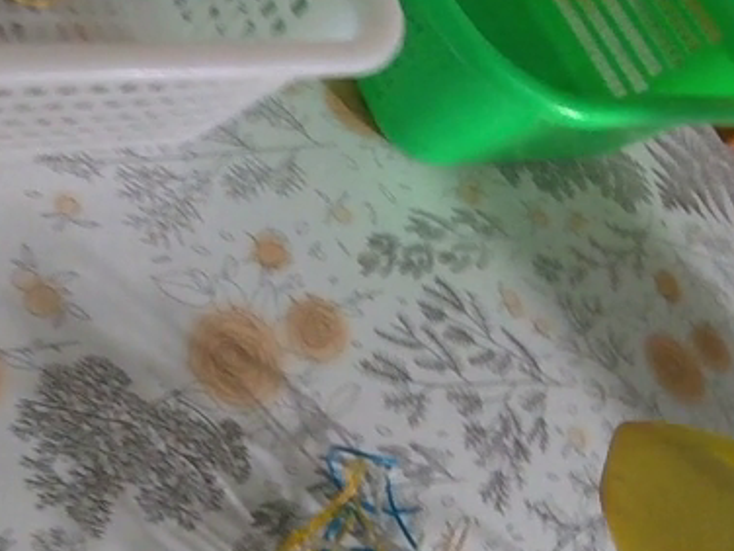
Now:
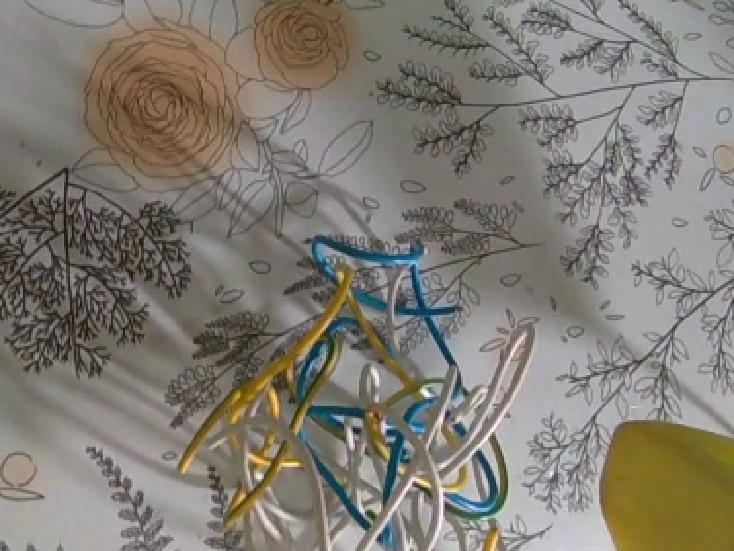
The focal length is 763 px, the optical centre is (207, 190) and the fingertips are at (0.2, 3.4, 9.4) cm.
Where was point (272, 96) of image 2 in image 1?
[299, 362]
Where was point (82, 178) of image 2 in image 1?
[187, 398]
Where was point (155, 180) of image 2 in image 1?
[229, 405]
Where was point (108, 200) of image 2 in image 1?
[201, 414]
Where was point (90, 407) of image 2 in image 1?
out of view
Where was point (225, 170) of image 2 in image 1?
[271, 405]
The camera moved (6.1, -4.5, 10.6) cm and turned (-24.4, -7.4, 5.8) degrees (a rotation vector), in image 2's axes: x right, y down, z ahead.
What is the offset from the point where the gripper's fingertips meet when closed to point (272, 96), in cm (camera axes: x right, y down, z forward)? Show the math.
Same point in image 1: (299, 362)
Lens distortion: small
Corrected for the turn = (299, 362) rotated by (24.4, 7.4, -5.8) degrees = (403, 17)
Parallax in x = 403 − 272 = 131 px
Pixels from centre = 403 − 207 = 196 px
Depth = (focal length × move right − pixels from centre × move ahead) ÷ parallax = (763 × 6.1 − 196 × 10.6) ÷ 131 = (4654.3 − 2077.6) ÷ 131 = 2576.7 ÷ 131 = 19.7 cm
Right of the camera = (x − centre x) × depth ÷ focal length = (272 − 207) × 19.7 ÷ 763 = 1.7 cm
Down from the camera = (y − centre y) × depth ÷ focal length = (96 − 190) × 19.7 ÷ 763 = -2.4 cm
Offset = (right, down, depth) − fingertips = (1.7, -2.4, 19.7) − (0.2, 3.4, 9.4) = (1.5, -5.8, 10.3) cm
Would the fingertips close on that exact spot? no
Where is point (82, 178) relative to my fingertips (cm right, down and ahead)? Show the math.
Same point in image 1: (187, 398)
Lens distortion: small
Corrected for the turn = (187, 398) rotated by (24.4, 7.4, -5.8) degrees = (291, 63)
Parallax in x = 291 − 82 = 209 px
Pixels from centre = 291 − 207 = 84 px
Depth = (focal length × move right − pixels from centre × move ahead) ÷ parallax = (763 × 6.1 − 84 × 10.6) ÷ 209 = (4654.3 − 890.4) ÷ 209 = 3763.9 ÷ 209 = 18.0 cm
Right of the camera = (x − centre x) × depth ÷ focal length = (82 − 207) × 18.0 ÷ 763 = -2.9 cm
Down from the camera = (y − centre y) × depth ÷ focal length = (178 − 190) × 18.0 ÷ 763 = -0.3 cm
Offset = (right, down, depth) − fingertips = (-2.9, -0.3, 18.0) − (0.2, 3.4, 9.4) = (-3.1, -3.7, 8.6) cm
Would the fingertips close on that exact spot? no
